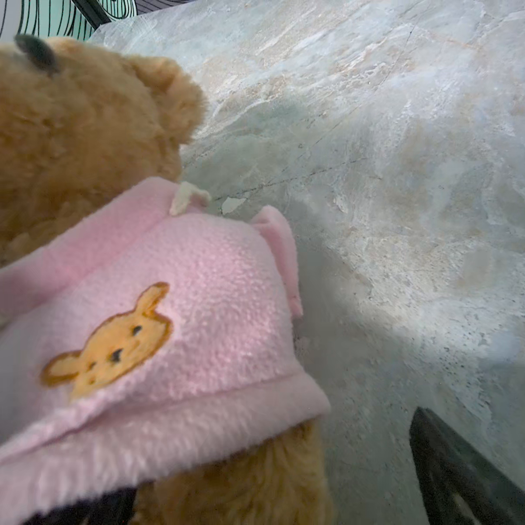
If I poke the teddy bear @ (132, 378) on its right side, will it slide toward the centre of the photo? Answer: no
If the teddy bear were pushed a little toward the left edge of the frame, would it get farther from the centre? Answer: yes
